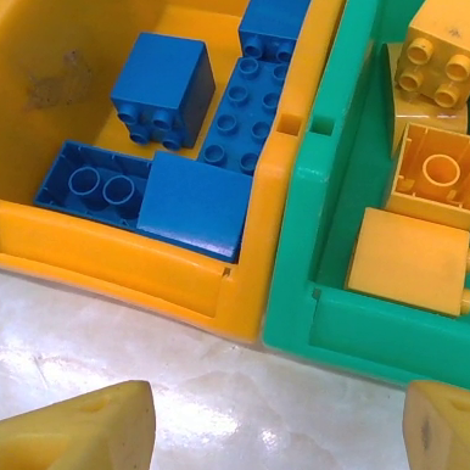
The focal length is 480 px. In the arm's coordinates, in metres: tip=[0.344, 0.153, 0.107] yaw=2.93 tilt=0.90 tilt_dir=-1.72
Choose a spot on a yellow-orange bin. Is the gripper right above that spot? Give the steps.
Yellow-orange bin: at (23, 88)
Where the gripper would land: (299, 429)
Offset right in the image ~ -0.098 m
Offset up in the image ~ 0.116 m
Image right, in the arm's axes = (cos(yaw), sin(yaw)) = (cos(2.93), sin(2.93)) = (-0.978, 0.210)
Image up, in the arm's axes = (-sin(yaw), cos(yaw)) = (-0.210, -0.978)
Move = offset right * image right + offset up * image up = -0.098 * (-0.978, 0.210) + 0.116 * (-0.210, -0.978) = (0.071, -0.134) m
Goal = tip + move = (0.344, 0.153) + (0.071, -0.134) = (0.415, 0.019) m
Distance to move = sqrt(0.071**2 + (-0.134)**2) = 0.152 m
Lined up (within 0.02 m)? 0.152 >= 0.02, so no
